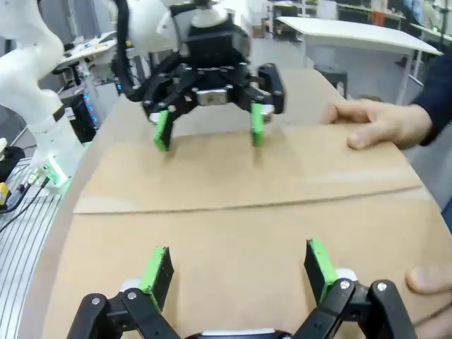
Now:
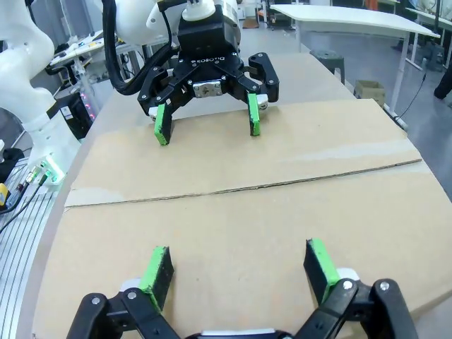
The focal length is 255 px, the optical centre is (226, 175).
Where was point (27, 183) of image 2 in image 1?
[28, 184]
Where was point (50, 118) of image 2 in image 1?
[56, 121]
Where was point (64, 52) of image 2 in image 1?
[70, 52]
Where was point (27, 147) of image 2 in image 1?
[27, 146]
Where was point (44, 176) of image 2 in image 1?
[47, 178]
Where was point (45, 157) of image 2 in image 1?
[48, 159]
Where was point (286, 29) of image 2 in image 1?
[291, 40]
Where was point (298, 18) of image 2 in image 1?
[304, 32]
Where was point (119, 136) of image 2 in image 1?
[129, 149]
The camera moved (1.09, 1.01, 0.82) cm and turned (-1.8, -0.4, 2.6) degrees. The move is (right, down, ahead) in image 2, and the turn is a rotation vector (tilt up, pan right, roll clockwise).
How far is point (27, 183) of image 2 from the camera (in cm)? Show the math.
Match in image 1: (28, 184)
Lens distortion: too large to triangulate
Depth by eye ≈ 54.2 cm
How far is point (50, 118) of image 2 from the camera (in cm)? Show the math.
Match in image 1: (56, 121)
Lens distortion: too large to triangulate
Depth by eye ≈ 52.5 cm
